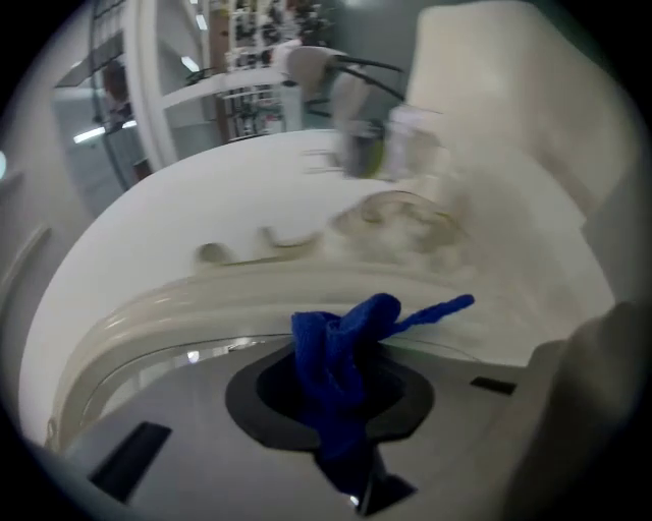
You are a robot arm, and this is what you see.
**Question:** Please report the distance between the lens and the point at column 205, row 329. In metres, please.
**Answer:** 0.087

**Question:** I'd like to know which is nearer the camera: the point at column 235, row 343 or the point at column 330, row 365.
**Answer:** point at column 330, row 365

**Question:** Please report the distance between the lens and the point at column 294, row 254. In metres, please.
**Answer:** 0.134

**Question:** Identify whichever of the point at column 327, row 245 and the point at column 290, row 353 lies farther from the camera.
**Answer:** point at column 327, row 245

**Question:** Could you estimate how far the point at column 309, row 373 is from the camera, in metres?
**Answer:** 0.073

